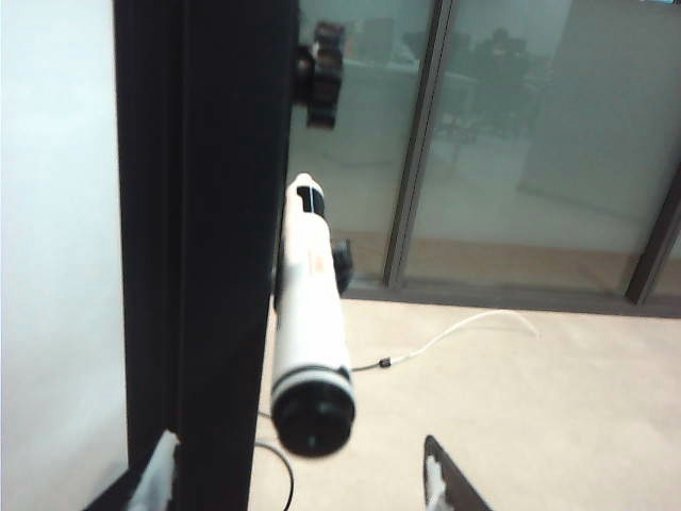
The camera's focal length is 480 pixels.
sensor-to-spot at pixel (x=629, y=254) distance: 1.97 metres
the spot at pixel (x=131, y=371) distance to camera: 0.13 metres
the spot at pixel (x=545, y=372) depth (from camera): 1.68 metres
